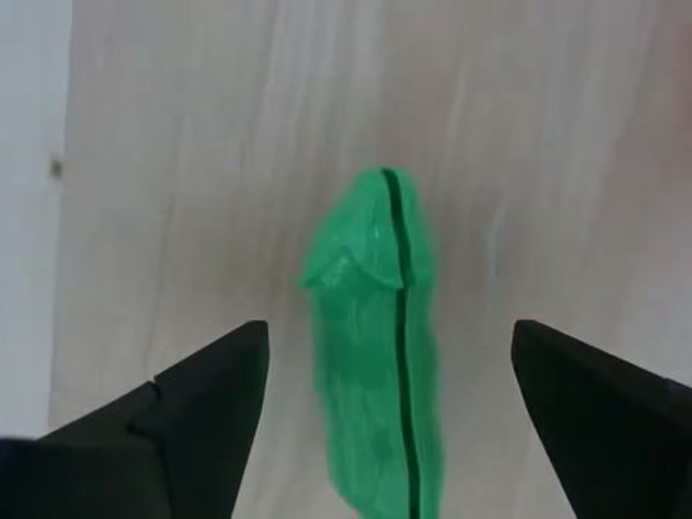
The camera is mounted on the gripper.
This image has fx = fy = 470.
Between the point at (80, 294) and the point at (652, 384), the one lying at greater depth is the point at (80, 294).
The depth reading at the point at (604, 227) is 12.8 cm.
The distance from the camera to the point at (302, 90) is 11.9 cm.
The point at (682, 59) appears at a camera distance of 12.0 cm.
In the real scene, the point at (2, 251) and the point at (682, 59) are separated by 18.6 cm, point to point.
